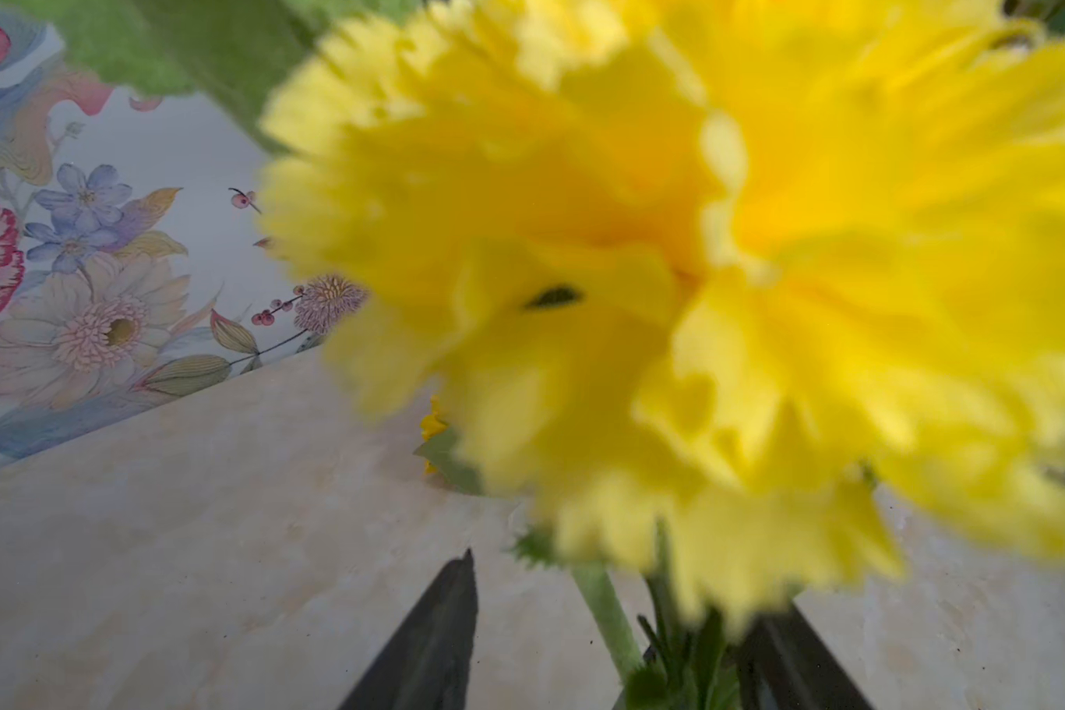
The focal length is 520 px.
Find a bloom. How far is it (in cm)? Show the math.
Pixel: (86, 332)
Edge pixels: (44, 283), (120, 387)
Size in pixels = √((120 − 44)² + (387 − 283)²) = 129 px
Physical size ≈ 9.8 cm
Distance from the camera = focal length × physical size ÷ size in pixels = 520 × 9.8 ÷ 129 = 39.5 cm
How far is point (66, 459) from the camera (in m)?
0.400
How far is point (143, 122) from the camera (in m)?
0.391
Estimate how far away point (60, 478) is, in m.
0.387
